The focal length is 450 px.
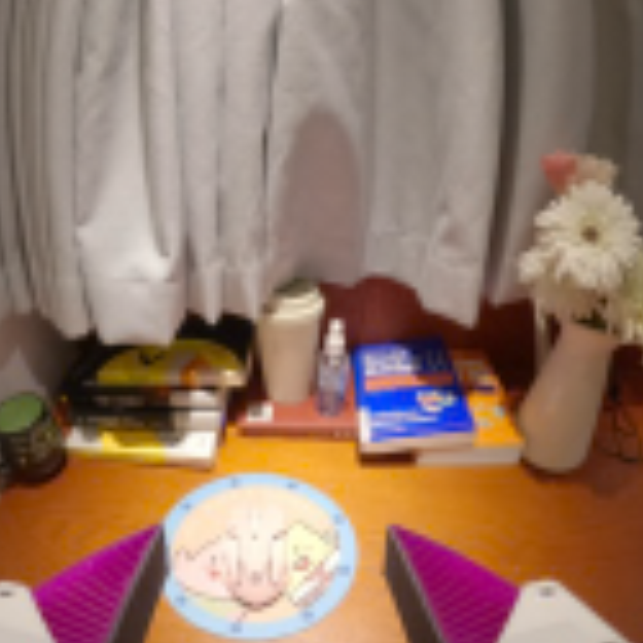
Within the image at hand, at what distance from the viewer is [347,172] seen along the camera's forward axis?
0.48m

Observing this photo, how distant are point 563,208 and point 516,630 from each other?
407mm

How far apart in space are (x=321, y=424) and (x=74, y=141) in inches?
17.59

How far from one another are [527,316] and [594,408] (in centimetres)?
22.1

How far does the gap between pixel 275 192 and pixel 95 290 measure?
207mm

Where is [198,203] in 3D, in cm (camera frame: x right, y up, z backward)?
(-11.7, 11.7, -41.6)

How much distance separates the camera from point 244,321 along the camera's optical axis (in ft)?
2.21

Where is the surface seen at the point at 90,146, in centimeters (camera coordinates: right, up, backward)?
(-21.8, 17.6, -37.3)

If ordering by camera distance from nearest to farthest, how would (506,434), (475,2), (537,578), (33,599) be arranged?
(33,599), (475,2), (537,578), (506,434)

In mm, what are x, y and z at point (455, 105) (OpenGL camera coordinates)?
(141, 220, -407)

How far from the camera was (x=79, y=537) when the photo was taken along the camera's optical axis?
1.382 ft

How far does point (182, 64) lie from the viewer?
34.9cm

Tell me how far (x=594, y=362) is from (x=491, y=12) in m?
0.40

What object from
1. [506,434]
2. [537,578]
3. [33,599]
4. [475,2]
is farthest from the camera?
[506,434]

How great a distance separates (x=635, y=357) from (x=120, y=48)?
3.092ft

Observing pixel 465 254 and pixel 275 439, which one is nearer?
pixel 465 254

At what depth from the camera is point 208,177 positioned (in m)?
0.41

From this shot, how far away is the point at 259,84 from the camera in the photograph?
376 mm

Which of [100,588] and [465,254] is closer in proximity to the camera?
[100,588]

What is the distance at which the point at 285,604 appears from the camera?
0.38 metres

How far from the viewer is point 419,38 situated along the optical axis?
46.1 centimetres

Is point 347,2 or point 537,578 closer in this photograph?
point 347,2

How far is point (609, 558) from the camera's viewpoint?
1.311 feet
